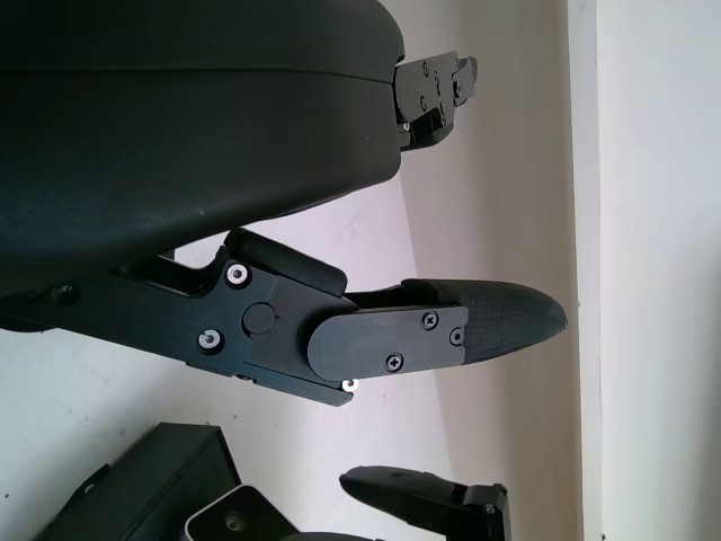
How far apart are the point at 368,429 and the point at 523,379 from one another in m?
0.275

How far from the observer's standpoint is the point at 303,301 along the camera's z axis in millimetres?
84

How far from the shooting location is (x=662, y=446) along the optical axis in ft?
1.900

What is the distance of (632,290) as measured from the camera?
1.629 ft

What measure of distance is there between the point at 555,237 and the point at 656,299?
0.144 meters

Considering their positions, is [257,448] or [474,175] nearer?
[257,448]

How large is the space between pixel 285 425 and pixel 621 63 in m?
0.429

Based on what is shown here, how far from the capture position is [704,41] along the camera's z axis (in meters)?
0.386

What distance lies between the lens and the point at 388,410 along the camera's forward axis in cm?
41.5

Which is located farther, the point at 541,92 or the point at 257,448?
the point at 541,92

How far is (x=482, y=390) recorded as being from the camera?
1.925 feet

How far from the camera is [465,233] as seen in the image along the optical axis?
496 mm

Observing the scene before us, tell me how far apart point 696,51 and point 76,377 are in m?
0.519

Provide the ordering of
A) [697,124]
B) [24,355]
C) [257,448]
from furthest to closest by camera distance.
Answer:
[697,124], [257,448], [24,355]

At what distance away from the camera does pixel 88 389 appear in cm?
16.2

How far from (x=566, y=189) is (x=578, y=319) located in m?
0.149

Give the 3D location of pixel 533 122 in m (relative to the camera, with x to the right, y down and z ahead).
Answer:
(0.169, -0.141, 0.428)

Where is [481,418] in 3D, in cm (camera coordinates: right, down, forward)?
(16.8, 21.0, 60.9)

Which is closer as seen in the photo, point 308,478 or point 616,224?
point 308,478

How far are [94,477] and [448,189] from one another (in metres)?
0.405

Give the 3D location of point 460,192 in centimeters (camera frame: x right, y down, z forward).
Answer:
(10.8, -8.0, 47.6)

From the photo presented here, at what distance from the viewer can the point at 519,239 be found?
1.587ft

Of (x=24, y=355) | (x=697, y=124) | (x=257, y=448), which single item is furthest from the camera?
(x=697, y=124)
